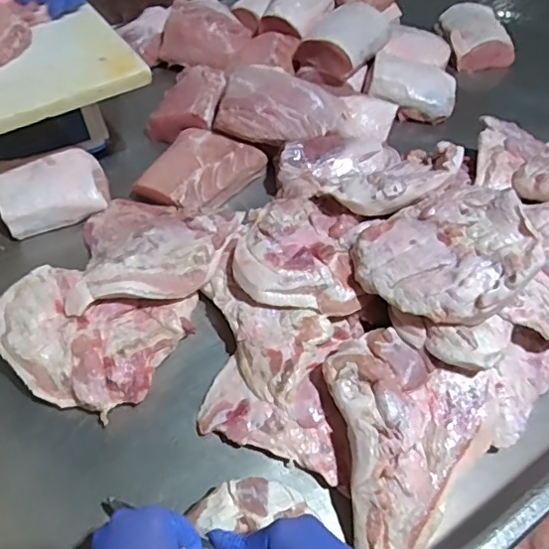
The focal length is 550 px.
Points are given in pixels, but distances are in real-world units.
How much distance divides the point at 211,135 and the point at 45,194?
270mm

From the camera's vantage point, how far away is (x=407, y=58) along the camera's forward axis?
1.071m

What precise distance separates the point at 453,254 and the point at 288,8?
683 millimetres

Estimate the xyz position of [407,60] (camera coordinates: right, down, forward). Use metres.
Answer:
(0.254, -0.410, 1.052)

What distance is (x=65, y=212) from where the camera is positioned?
0.810m

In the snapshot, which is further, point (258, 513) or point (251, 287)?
point (251, 287)

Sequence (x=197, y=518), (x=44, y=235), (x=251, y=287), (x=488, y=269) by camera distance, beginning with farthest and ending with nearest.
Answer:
(x=44, y=235), (x=251, y=287), (x=488, y=269), (x=197, y=518)

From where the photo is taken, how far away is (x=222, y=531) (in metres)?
0.513

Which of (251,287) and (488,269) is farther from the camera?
(251,287)

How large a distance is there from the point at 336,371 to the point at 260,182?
1.331 ft

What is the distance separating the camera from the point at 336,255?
2.239 ft

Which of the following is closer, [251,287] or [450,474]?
[450,474]

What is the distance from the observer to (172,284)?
68.4cm

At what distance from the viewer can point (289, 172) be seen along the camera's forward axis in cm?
84.2

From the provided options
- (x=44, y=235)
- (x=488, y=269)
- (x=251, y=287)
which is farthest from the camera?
(x=44, y=235)

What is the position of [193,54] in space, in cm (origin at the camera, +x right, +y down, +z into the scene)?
(-15.7, -42.6, 106.5)

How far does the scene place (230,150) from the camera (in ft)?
2.870

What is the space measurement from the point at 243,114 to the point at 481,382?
531mm

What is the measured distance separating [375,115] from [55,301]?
0.593m

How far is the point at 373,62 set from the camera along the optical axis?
1.033 meters

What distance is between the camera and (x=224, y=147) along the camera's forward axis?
2.870ft

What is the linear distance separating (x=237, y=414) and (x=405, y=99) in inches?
26.17

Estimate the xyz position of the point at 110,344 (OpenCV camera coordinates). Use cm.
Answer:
(-19.3, 8.3, 64.9)
